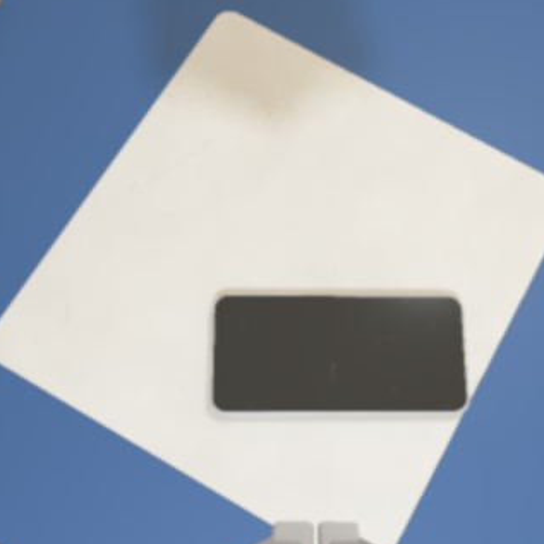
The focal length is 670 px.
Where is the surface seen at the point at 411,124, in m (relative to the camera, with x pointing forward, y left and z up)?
(0.461, -0.095, 0.100)

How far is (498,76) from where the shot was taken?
47.3 cm

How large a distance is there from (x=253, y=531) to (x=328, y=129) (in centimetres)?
26.5

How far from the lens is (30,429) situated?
40.0 cm

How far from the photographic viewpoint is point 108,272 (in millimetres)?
430

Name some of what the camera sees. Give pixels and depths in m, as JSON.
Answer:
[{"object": "phone", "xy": [338, 356], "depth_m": 0.402}]

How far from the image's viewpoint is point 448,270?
0.427 meters

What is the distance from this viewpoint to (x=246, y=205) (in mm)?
443

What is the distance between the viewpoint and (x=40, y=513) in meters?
0.384

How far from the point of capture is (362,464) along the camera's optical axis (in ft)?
1.277

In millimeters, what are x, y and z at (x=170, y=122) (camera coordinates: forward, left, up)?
(463, 67, 99)

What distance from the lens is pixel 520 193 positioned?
17.48 inches
